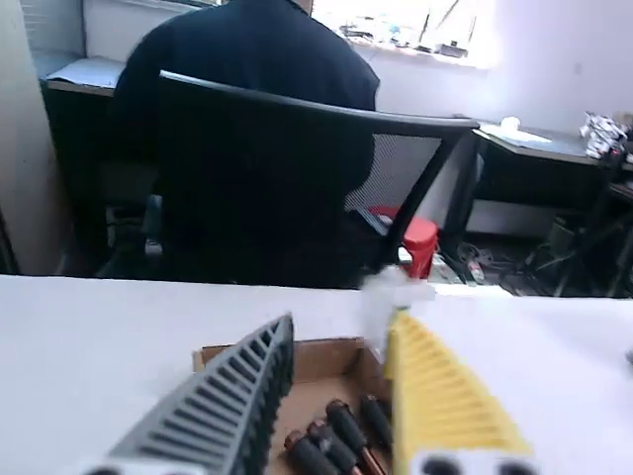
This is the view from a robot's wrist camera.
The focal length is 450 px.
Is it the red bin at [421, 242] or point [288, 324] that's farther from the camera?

the red bin at [421, 242]

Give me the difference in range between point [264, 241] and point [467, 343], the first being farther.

12.9 inches

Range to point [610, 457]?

14.5 inches

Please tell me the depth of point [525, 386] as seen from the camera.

17.1 inches

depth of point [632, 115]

72.8 inches

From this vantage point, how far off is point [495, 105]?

81.3 inches

